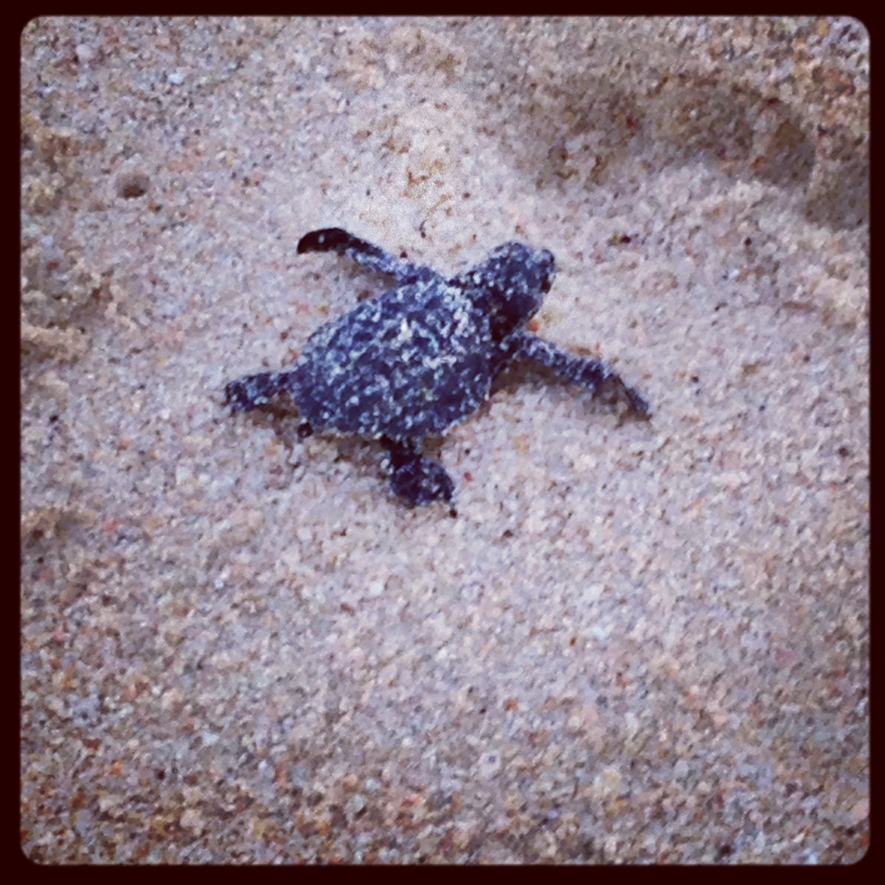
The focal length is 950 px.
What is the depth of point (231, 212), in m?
0.190
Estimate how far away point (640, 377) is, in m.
0.190
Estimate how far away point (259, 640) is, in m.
0.170
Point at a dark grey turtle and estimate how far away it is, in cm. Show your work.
Location: (420, 355)
Endpoints: (232, 408), (540, 305)
Span in pixels = sqrt((540 - 232)^2 + (408 - 305)^2) = 325 px
Physical span: about 6.2 cm
Distance from the camera = focal length * physical span / span in pixels = 950 * 6.2 / 325 = 18.1 cm
